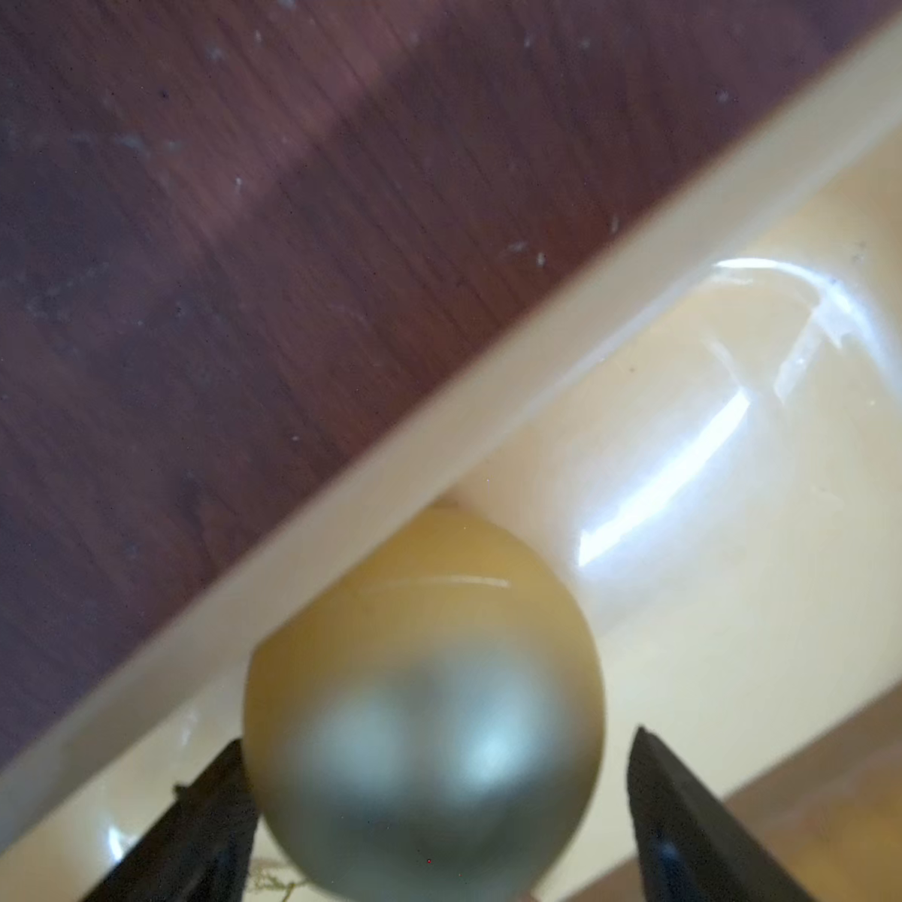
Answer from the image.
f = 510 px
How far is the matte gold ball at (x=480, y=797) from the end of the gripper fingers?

About 1.7 centimeters straight-line.

